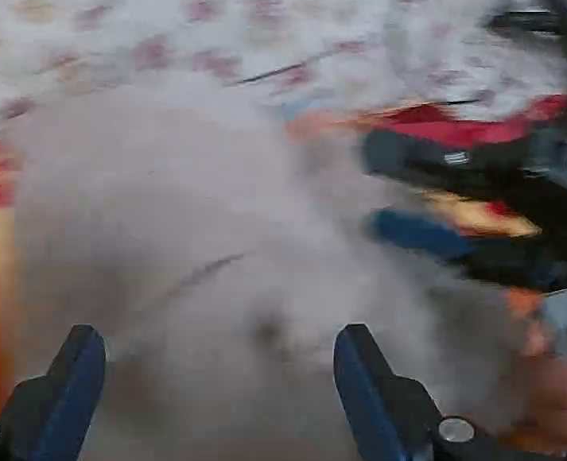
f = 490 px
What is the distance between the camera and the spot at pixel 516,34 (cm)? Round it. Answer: About 66 centimeters.
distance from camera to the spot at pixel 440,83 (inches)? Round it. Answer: Its depth is about 22 inches.
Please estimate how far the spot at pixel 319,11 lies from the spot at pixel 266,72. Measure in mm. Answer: Roughly 89 millimeters.
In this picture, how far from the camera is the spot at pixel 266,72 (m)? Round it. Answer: Looks like 0.43 meters.
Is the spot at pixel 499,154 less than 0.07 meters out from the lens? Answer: No.
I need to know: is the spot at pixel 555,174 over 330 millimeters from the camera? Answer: No.
